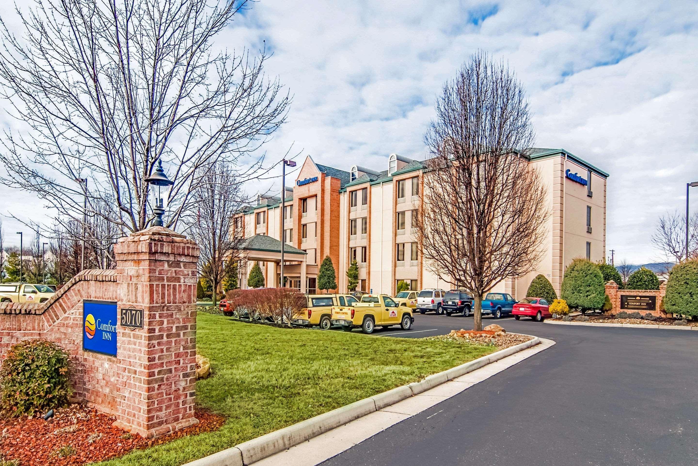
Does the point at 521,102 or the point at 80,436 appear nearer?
the point at 80,436

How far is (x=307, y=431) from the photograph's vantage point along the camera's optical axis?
5980mm

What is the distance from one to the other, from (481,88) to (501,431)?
13216 millimetres

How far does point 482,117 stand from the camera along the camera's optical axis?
1670 centimetres

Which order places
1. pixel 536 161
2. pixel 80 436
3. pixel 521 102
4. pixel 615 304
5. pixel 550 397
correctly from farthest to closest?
pixel 536 161, pixel 615 304, pixel 521 102, pixel 550 397, pixel 80 436

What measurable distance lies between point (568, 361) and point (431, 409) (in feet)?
21.7

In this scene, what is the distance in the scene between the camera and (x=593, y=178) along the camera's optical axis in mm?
39094

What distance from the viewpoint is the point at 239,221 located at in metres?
36.8

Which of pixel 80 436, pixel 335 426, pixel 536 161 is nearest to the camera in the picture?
pixel 80 436

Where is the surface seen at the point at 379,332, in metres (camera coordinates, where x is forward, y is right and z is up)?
(19.95, 1.32, -4.22)

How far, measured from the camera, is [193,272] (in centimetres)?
599

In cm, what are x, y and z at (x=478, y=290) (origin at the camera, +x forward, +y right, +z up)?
(1695, 469, -210)

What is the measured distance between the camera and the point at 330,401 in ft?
23.7

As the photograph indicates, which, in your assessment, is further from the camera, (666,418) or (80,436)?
(666,418)

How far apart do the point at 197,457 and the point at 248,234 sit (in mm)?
60165

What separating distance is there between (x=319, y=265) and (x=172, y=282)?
44.6m

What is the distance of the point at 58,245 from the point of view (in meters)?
40.4

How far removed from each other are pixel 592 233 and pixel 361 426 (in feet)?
125

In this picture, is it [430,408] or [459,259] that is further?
[459,259]

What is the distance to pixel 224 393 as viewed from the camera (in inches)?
299

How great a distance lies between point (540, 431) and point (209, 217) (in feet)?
71.3

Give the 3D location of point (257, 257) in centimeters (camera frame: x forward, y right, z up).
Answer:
(4006, -785, -213)

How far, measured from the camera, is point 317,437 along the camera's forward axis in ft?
20.0
